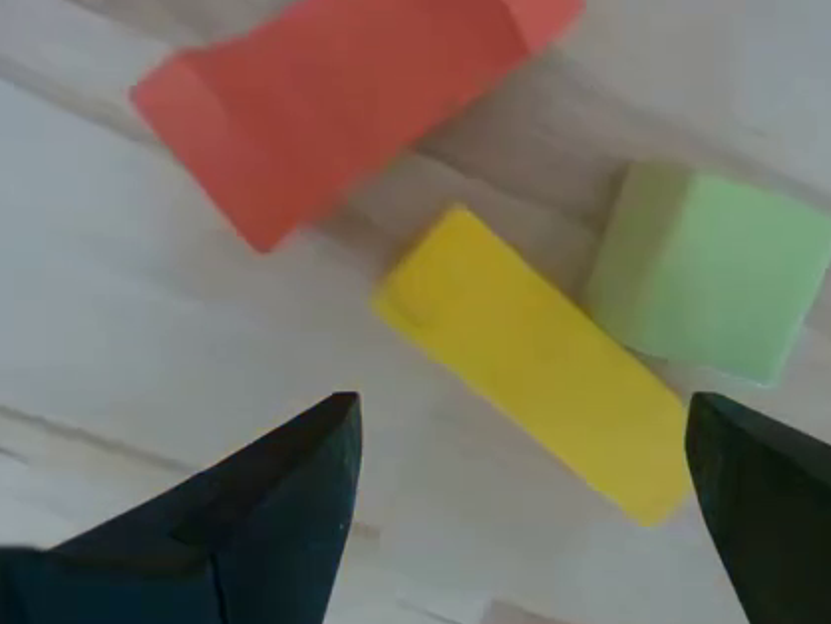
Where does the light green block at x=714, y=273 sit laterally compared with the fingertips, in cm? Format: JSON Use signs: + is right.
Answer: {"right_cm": 2.8}
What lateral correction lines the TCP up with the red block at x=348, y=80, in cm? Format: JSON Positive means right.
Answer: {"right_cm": -2.8}
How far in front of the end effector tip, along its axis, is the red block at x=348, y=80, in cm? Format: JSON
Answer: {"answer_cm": 0.5}
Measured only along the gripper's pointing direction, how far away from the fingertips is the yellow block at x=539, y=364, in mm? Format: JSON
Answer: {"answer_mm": 8}
